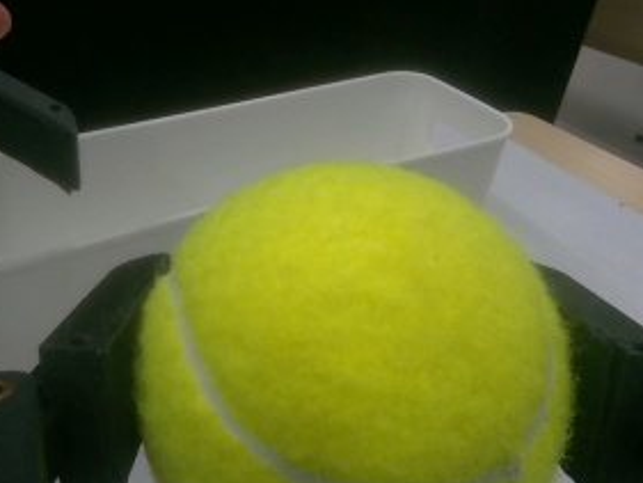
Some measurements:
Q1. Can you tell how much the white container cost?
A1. No, I can't tell its price from what I see.

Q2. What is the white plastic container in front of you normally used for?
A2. It is normally used for storing or holding things.

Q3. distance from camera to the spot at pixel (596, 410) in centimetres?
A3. 7.5 cm

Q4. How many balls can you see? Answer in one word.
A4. One

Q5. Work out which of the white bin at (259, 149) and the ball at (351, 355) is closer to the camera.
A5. the ball

